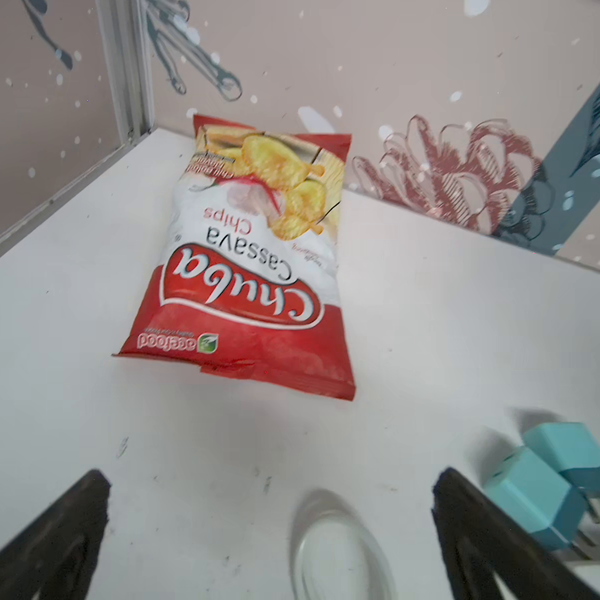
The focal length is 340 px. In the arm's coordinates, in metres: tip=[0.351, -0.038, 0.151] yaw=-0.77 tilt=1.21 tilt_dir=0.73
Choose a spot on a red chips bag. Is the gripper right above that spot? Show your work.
Red chips bag: at (248, 269)
Going straight down, the gripper lands at: (225, 556)
Offset right in the picture ≈ 0.002 m
Offset up in the picture ≈ 0.177 m
Picture right, in the arm's axes = (cos(yaw), sin(yaw)) = (cos(-0.77), sin(-0.77)) = (0.718, -0.696)
Picture up, in the arm's axes = (-sin(yaw), cos(yaw)) = (0.696, 0.718)
Move = offset right * picture right + offset up * picture up = 0.002 * (0.718, -0.696) + 0.177 * (0.696, 0.718) = (0.125, 0.126) m
Goal = tip + move = (0.351, -0.038) + (0.125, 0.126) = (0.476, 0.088) m
Length of the move = sqrt(0.125^2 + 0.126^2) = 0.177 m
Lined up (within 0.02 m)? 0.177 >= 0.02, so no
